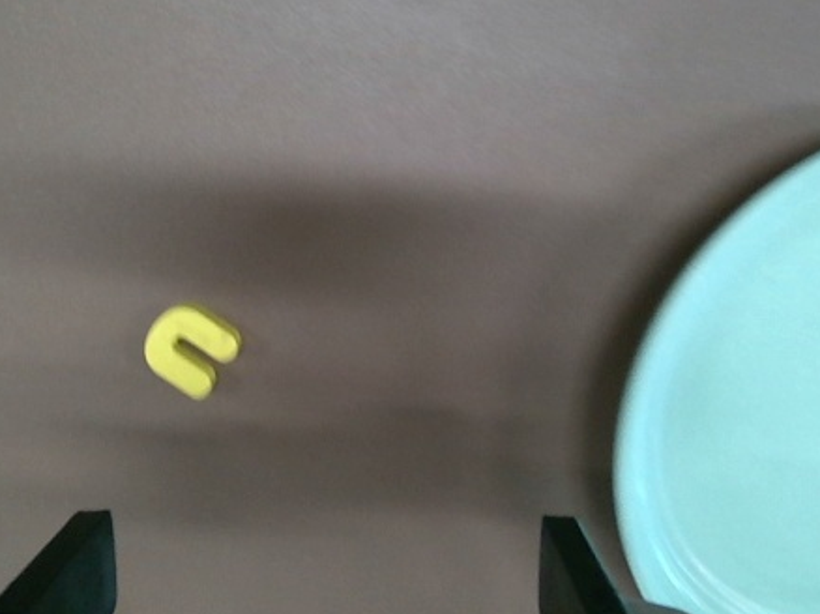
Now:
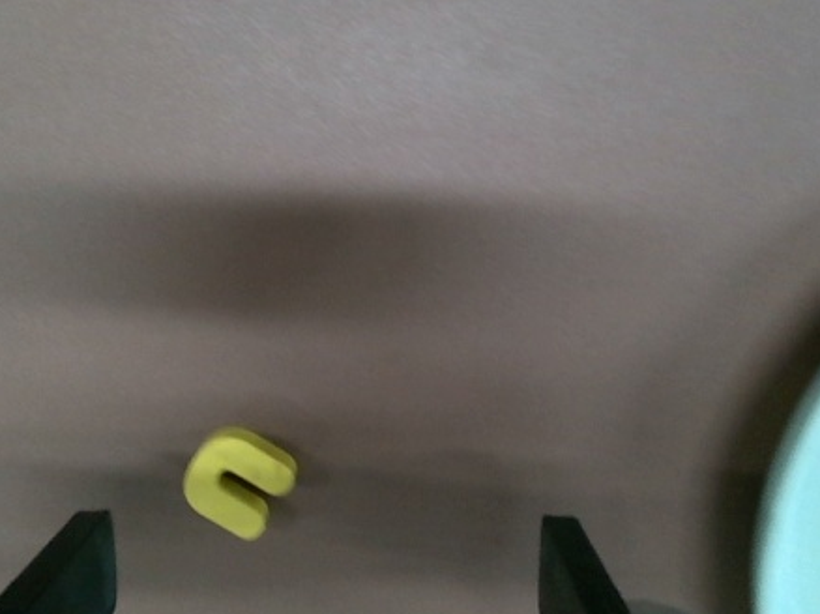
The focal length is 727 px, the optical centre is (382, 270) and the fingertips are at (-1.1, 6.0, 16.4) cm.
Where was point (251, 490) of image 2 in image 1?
[201, 355]
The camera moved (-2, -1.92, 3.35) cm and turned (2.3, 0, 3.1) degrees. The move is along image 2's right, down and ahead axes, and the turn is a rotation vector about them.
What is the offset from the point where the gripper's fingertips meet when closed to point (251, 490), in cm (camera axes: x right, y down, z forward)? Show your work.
Same point in image 1: (201, 355)
Lens distortion: small
With the camera's turn undone = (201, 355) rotated by (-2.3, 0, -3.1) degrees = (206, 394)
Parallax in y = 394 − 490 = -96 px
Pixels from centre = 394 − 270 = 124 px
Depth = (focal length × move down − pixels from centre × move ahead) / parallax = (727 × (-1.92) − 124 × 3.35) / (-96) = (-1395.84 − 415.4) / (-96) = -1811.24 / (-96) = 18.9 cm
Right of the camera = (x − centre x) × depth / focal length = (251 − 382) × 18.9 / 727 = -3.4 cm
Down from the camera = (y − centre y) × depth / focal length = (490 − 270) × 18.9 / 727 = 5.7 cm
From the fingertips = (right, down, depth) − fingertips = (-3.4, 5.7, 18.9) − (-1.1, 6.0, 16.4) = (-2.3, -0.3, 2.5) cm
Is that point where the fingertips would close? no
